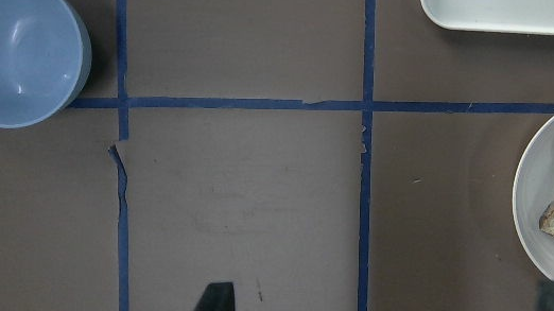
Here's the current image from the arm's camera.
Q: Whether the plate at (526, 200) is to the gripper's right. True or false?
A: True.
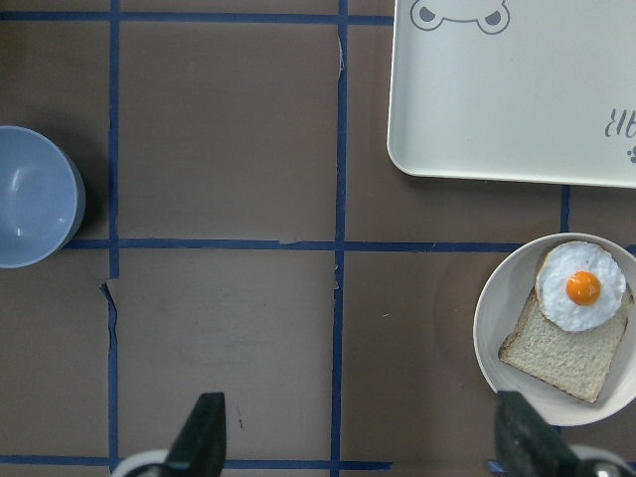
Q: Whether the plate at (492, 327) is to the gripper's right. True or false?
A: True.
